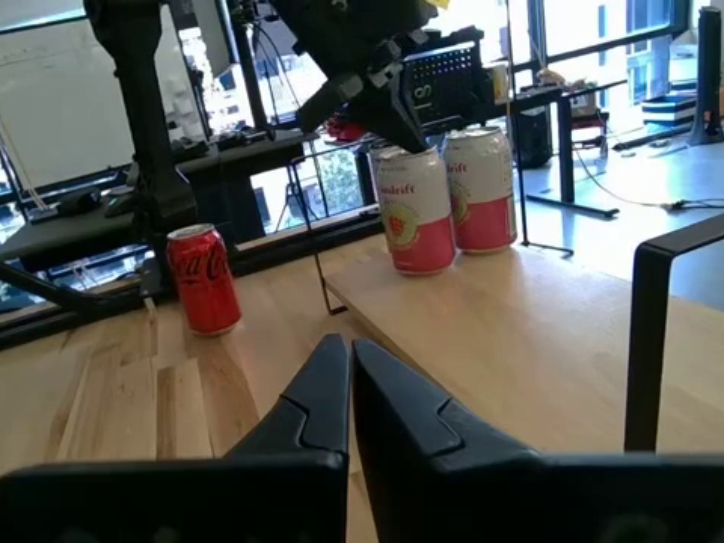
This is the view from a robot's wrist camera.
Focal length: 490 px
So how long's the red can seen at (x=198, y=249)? about 12.9 cm
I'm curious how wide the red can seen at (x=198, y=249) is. about 6.1 cm
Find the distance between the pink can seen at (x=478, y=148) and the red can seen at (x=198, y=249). about 30.9 cm
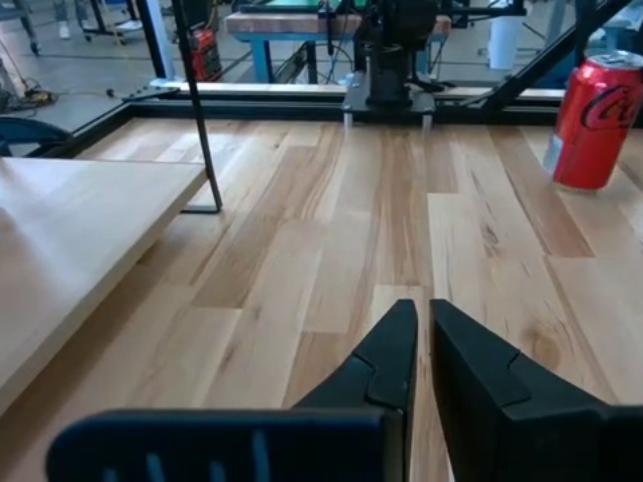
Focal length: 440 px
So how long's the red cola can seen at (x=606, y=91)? about 12.9 cm
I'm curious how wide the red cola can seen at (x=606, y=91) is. about 6.4 cm
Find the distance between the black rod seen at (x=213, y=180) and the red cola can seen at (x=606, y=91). about 35.8 cm
